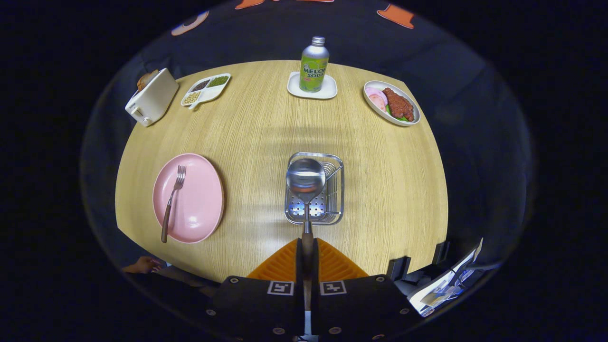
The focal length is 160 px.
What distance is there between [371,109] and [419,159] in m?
0.208

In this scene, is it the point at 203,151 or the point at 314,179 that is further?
the point at 203,151

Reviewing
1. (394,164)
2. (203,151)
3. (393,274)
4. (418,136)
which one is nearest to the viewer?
(393,274)

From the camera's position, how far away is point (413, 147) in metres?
0.351

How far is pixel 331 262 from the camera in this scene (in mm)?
96

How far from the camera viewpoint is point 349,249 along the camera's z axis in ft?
0.869

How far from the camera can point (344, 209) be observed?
0.943 ft

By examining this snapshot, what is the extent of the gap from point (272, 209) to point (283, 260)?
0.185 metres

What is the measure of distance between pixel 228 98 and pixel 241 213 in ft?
1.186

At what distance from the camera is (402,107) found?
1.172 ft

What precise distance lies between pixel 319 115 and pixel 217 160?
0.267m

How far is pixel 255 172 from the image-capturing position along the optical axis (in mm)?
296

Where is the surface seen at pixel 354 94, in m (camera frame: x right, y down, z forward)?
(0.139, -0.283, 0.389)

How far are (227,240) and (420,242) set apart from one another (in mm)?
438

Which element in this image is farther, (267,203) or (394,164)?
(394,164)

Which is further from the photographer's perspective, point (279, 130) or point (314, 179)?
point (279, 130)

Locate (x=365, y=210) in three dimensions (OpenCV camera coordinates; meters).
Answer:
(0.115, 0.076, 0.290)

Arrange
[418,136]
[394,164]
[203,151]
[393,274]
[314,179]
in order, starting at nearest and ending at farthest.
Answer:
[314,179]
[393,274]
[203,151]
[394,164]
[418,136]

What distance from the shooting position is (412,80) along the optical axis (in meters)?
0.467

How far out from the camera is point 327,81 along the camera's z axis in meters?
0.388

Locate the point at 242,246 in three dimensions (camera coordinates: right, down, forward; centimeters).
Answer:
(-12.4, 15.1, 25.2)

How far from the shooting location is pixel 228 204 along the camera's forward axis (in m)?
0.272

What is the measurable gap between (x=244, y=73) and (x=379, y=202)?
61.2 cm
